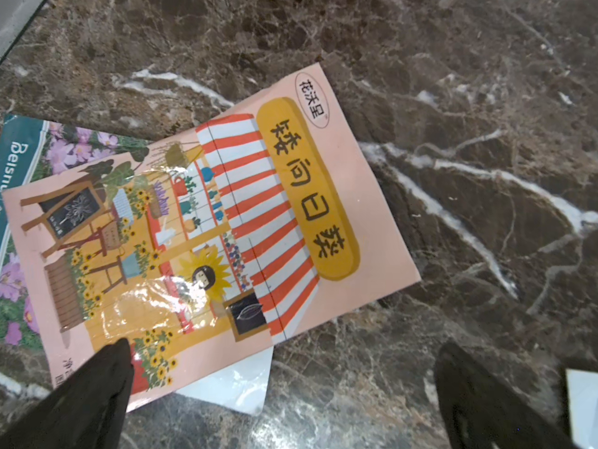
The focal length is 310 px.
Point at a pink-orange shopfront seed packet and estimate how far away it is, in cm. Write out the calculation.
Location: (200, 249)
Opposite edges: (36, 313), (373, 175)
Size in the image = sqrt((373 - 36)^2 + (313 - 175)^2) = 364 px
Physical size: about 17.7 cm
Depth = focal length * physical size / size in the image = 310 * 17.7 / 364 = 15.1 cm
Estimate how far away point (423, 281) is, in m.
0.15
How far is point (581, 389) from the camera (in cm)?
13.2
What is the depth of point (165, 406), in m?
0.15
